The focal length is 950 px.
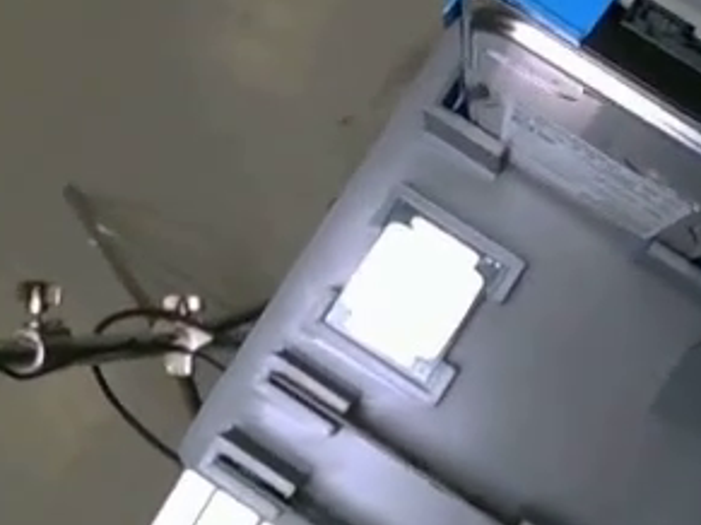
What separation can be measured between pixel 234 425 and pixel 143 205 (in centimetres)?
95.0

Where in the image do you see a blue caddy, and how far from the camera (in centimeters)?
(661, 95), 21.4 centimeters

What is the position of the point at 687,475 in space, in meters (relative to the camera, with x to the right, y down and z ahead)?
(0.127, 0.080, 0.345)

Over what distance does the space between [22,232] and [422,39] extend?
0.591m

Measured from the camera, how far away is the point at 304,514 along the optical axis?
1.153 ft

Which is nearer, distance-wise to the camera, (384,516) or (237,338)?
(384,516)

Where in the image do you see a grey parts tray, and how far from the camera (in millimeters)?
(625,410), 351 millimeters

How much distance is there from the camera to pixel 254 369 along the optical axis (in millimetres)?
371

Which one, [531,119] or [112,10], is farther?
[112,10]

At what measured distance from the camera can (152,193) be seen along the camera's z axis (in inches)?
50.49

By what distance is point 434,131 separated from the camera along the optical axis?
36.1cm

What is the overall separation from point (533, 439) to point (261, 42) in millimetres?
1011

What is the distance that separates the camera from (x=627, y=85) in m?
0.216

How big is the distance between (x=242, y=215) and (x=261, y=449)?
0.913 m

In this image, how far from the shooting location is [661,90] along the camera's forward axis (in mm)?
214

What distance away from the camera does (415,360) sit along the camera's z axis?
354mm

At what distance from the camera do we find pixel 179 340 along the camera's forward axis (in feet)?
2.788

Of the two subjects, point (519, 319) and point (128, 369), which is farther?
point (128, 369)

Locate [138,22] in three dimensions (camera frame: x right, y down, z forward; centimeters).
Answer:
(-28.2, -32.1, 131.0)
